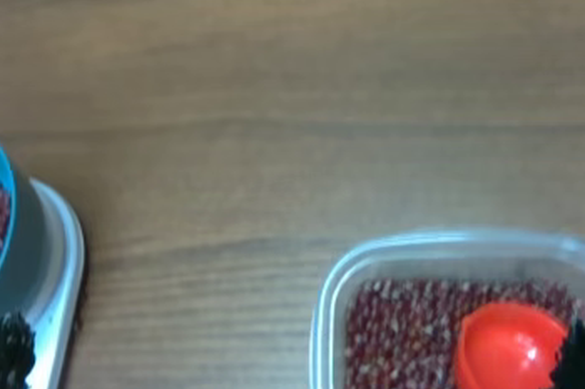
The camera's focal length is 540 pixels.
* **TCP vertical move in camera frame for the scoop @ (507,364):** Down.
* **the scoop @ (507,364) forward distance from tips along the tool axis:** 0.141 m.
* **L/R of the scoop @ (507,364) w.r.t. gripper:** Right.
